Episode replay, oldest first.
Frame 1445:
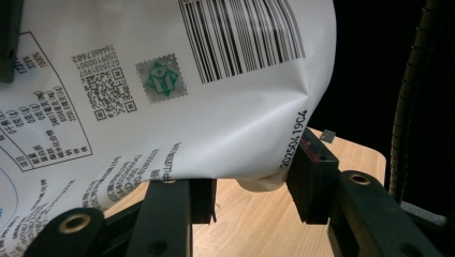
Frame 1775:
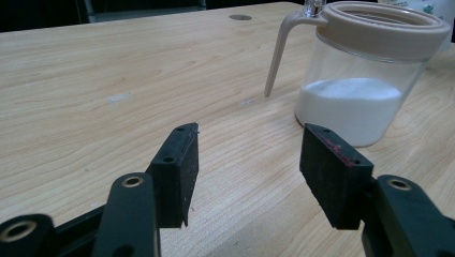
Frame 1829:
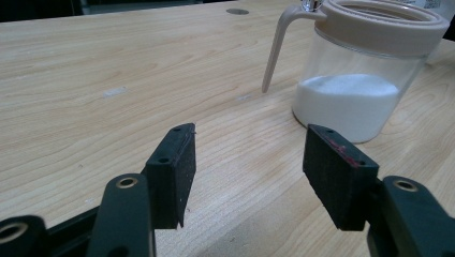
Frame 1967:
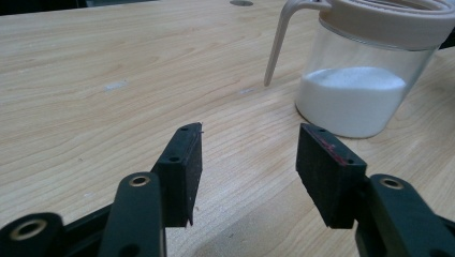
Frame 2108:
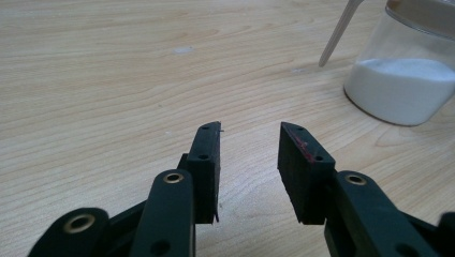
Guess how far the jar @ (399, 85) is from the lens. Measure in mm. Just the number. 180
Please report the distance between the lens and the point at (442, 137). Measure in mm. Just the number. 196
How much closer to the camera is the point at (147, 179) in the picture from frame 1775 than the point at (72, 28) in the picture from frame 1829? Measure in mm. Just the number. 279
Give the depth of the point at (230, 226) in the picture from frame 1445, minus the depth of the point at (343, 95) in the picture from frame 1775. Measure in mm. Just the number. 60
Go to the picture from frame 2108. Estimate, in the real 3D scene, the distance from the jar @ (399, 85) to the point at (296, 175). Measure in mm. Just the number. 155
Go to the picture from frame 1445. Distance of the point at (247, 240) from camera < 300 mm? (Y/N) Y
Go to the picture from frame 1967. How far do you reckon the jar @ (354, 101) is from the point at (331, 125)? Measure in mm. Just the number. 28
